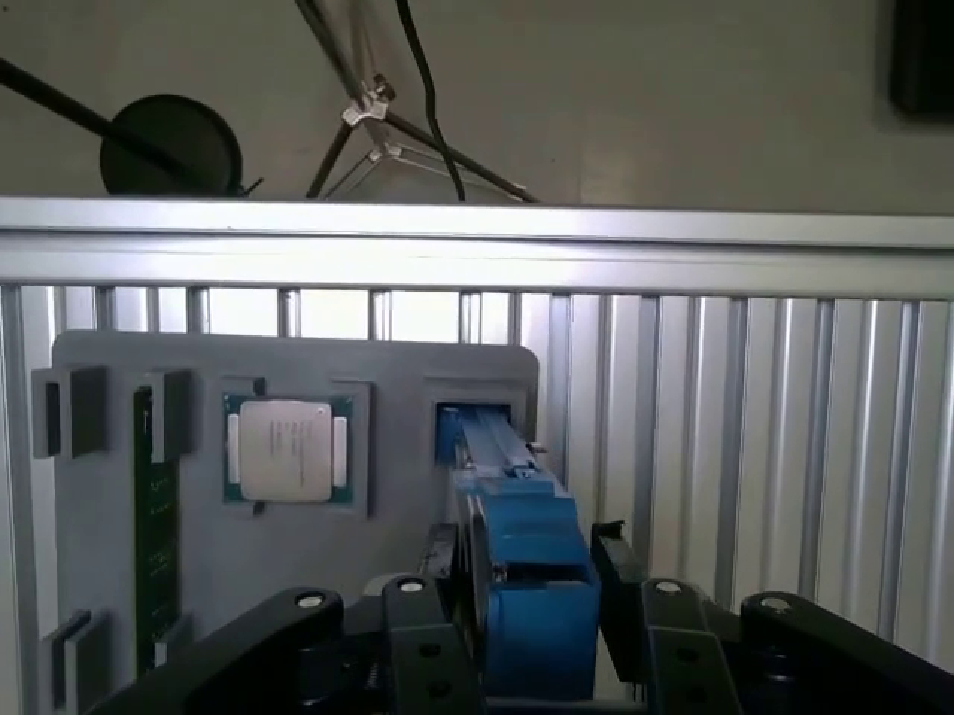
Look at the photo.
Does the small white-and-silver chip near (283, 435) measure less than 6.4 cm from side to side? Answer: yes
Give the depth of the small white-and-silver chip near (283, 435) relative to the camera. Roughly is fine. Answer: The small white-and-silver chip near (283, 435) lies at roughly 24 cm from the camera.
